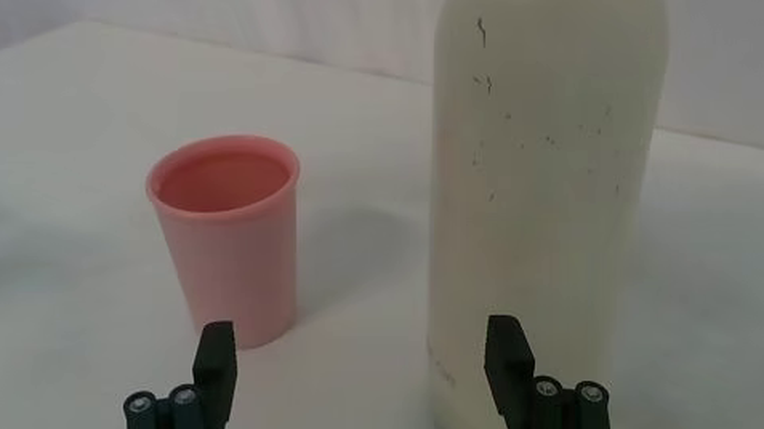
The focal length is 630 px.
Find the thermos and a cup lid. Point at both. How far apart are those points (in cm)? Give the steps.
Thermos: pixel (546, 141), depth ≈ 18.1 cm
Cup lid: pixel (229, 237), depth ≈ 25.7 cm
Difference in the image plane ≈ 11.1 cm
Depth difference = 25.7 - 18.1 = 7.6 cm
Distance = √(difference in the image plane² + depth difference²) = √(11.1² + 7.6²) = 13.5 cm
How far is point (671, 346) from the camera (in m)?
0.283
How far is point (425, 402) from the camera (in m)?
0.264
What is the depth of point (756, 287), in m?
0.313
